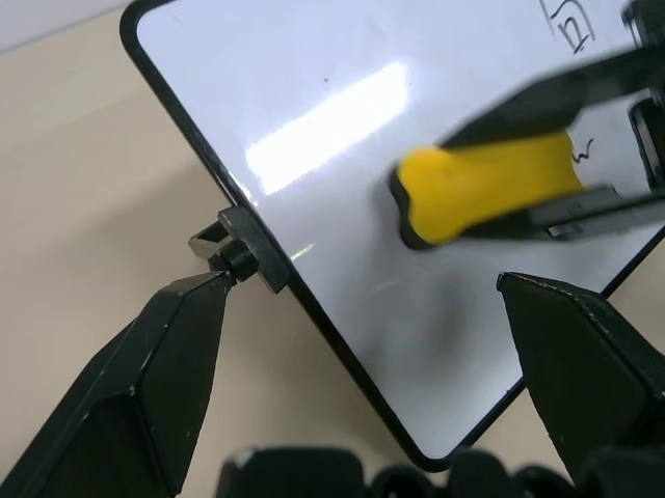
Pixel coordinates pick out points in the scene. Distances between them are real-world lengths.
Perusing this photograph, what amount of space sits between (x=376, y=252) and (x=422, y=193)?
0.079 feet

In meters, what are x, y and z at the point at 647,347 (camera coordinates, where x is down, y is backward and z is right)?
(0.016, -0.067, 0.052)

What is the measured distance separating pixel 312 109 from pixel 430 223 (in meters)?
0.052

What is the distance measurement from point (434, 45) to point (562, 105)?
4.8cm

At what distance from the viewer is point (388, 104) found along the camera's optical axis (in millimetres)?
139

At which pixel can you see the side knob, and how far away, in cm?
(233, 254), 10.8 cm

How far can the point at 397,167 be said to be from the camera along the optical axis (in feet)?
0.446

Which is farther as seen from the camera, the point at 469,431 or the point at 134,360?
the point at 469,431

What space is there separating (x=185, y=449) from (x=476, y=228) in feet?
0.351

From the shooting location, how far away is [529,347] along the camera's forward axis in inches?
3.61

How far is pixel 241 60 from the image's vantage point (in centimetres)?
12.1

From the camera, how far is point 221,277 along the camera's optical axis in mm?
100

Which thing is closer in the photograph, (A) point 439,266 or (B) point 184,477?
(B) point 184,477

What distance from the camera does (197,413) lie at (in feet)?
0.262

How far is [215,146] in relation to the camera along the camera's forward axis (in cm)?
11.9

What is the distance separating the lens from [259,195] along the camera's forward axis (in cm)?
12.2

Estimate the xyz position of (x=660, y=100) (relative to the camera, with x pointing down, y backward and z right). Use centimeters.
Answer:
(-5.3, -14.3, 11.6)
